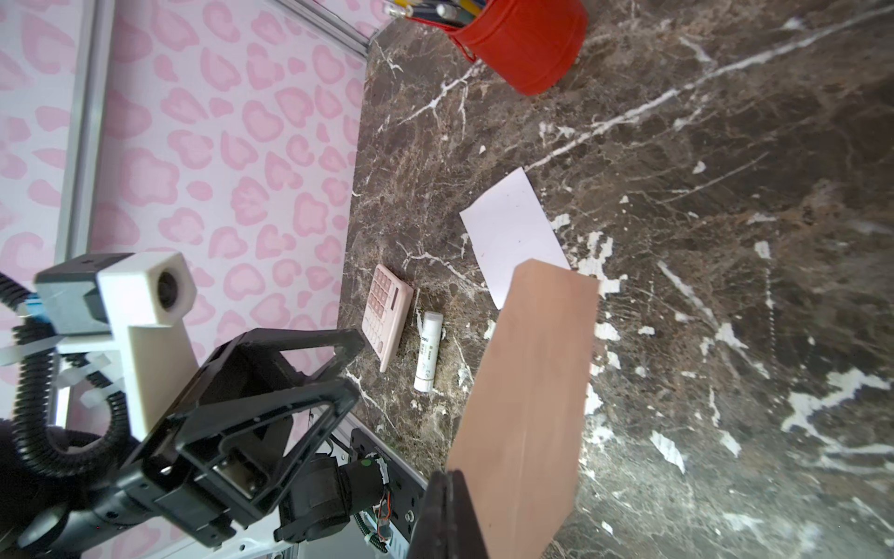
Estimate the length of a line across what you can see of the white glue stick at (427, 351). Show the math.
Actual size ≈ 9.9 cm
Edges: (422, 391), (433, 312)
Apparent size = sqrt((433 - 422)^2 + (391 - 312)^2) = 80 px
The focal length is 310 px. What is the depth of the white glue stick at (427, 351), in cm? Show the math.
Distance = focal length * actual size / apparent size = 310 * 9.9 / 80 = 38.4 cm
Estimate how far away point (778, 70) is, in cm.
20.6
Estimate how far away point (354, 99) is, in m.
0.737
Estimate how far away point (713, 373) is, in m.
0.217
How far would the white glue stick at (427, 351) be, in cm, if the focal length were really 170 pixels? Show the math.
Distance = focal length * actual size / apparent size = 170 * 9.9 / 80 = 21.0 cm
